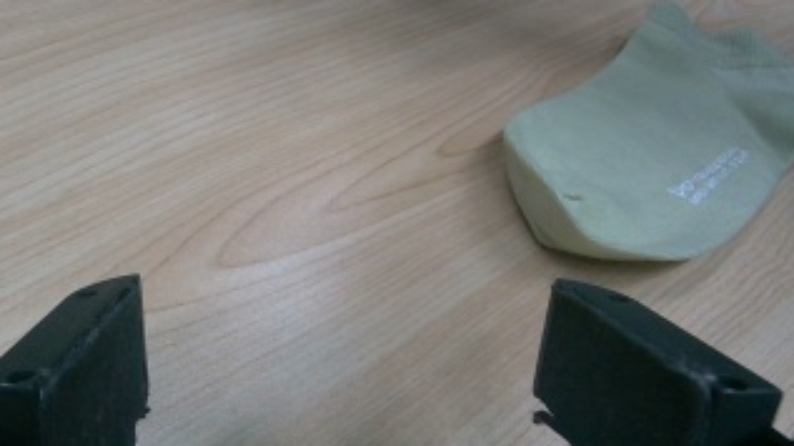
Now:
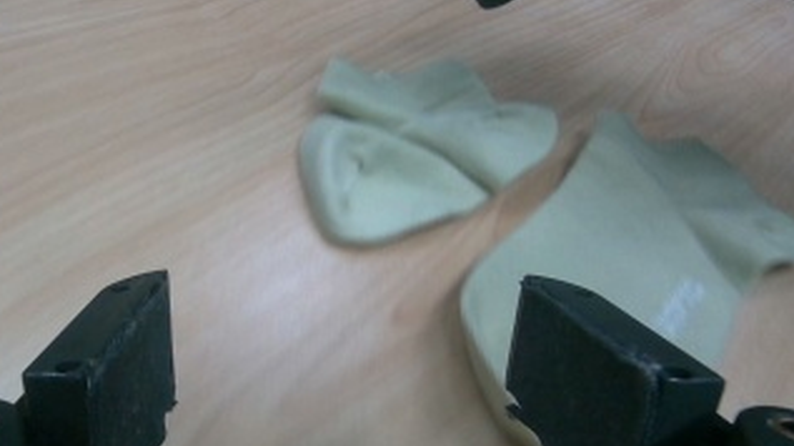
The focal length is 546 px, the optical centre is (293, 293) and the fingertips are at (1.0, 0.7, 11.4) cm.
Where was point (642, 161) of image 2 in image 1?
[692, 43]
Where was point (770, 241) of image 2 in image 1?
out of view
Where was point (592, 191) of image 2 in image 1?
[636, 70]
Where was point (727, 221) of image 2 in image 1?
[778, 99]
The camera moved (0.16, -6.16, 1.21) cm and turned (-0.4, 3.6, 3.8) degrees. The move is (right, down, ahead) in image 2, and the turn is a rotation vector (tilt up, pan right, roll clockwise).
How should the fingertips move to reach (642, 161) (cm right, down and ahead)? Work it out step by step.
Match in image 1: (692, 43)
Lens distortion: small
Corrected for the turn = (692, 43) rotated by (0.4, -3.6, -3.8) degrees = (626, 25)
Parallax in y = 25 − 161 = -136 px
Pixels from centre = 25 − 293 = -268 px
Depth = (focal length × move down − pixels from centre × move ahead) ÷ parallax = (546 × (-6.16) − (-268) × 1.21) ÷ (-136) = (-3363.36 − (-324.28)) ÷ (-136) = -3039.08 ÷ (-136) = 22.3 cm
Right of the camera ≈ 14.4 cm
Down from the camera ≈ -5.5 cm
Offset = (right, down, depth) − fingertips = (14.4, -5.5, 22.3) − (1.0, 0.7, 11.4) = (13.4, -6.2, 10.9) cm
Would closing now pinch that exact spot? no
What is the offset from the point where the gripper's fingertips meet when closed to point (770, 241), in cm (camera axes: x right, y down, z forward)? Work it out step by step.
Match in image 1: out of view, so can't triangulate
Depth ≈ 20.0 cm
Right of the camera ≈ 17.7 cm
Down from the camera ≈ -1.9 cm
Offset = (right, down, depth) − fingertips = (17.7, -1.9, 20.0) − (1.0, 0.7, 11.4) = (16.7, -2.6, 8.6) cm
Would closing now pinch that exact spot? no
